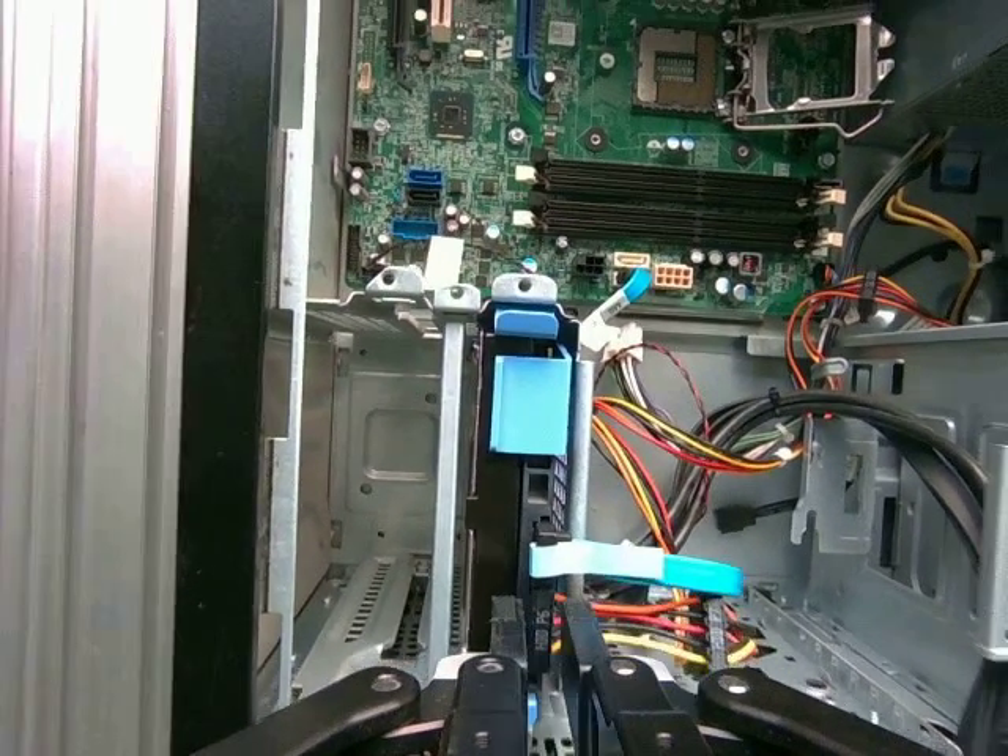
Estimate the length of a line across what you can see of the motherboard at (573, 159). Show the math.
Actual size ≈ 24.5 cm
Endpoints: (347, 159), (837, 159)
Size in the image = 837 − 347 = 490 px
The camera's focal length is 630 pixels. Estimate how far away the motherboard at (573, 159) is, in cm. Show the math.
Depth = focal length × actual size ÷ size in the image = 630 × 24.5 ÷ 490 = 31.5 cm
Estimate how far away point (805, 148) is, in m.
0.314
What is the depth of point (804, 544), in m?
0.335
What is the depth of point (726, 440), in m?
0.279
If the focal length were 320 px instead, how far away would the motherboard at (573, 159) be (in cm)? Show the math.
Depth = focal length × actual size ÷ size in the image = 320 × 24.5 ÷ 490 = 16.0 cm
